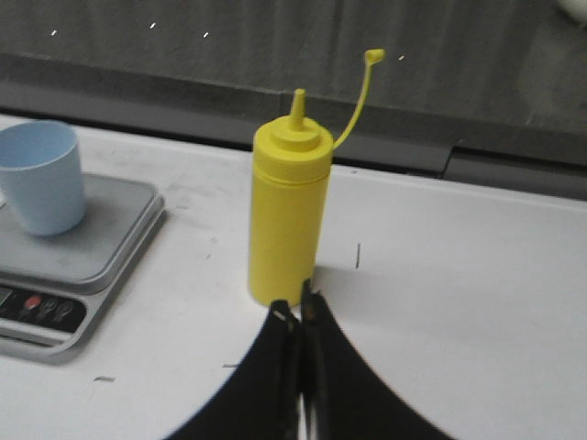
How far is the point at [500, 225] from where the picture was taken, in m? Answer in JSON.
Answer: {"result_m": 0.542}
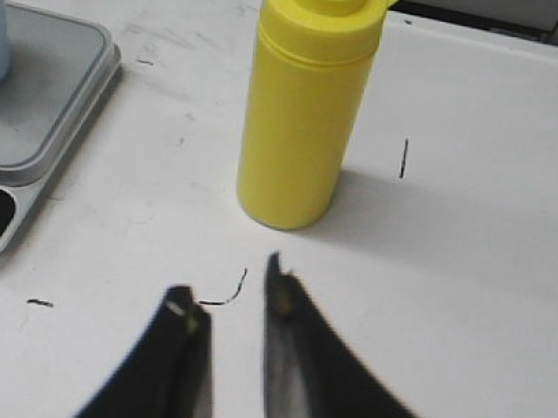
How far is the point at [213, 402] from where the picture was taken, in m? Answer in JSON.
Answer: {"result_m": 0.370}
